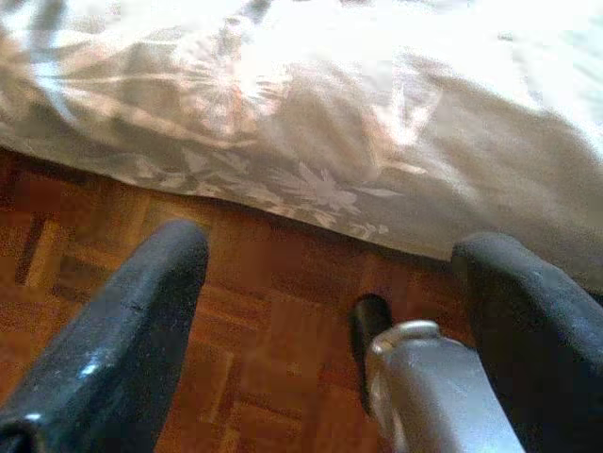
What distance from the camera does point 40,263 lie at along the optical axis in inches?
27.10

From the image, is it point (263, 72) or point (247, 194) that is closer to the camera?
point (263, 72)

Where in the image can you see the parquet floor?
(114, 265)

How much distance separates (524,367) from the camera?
0.241 feet

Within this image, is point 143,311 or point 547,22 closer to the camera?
point 143,311

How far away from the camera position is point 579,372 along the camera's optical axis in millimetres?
60

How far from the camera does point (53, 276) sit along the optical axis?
68.5 cm

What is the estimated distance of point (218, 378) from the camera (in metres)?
0.660

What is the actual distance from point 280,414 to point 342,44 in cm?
61.0

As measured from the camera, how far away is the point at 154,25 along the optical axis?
263 mm

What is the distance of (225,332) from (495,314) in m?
0.629

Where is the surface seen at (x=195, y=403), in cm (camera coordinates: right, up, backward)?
(-18.5, -30.8, -65.8)

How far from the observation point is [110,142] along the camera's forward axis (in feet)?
1.014

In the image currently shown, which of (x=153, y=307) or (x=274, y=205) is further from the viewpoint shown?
(x=274, y=205)

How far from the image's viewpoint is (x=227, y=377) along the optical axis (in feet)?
2.166

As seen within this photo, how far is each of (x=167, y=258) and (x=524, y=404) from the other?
0.255 ft

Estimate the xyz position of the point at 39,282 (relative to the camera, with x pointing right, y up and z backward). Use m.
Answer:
(-0.476, -0.102, -0.685)
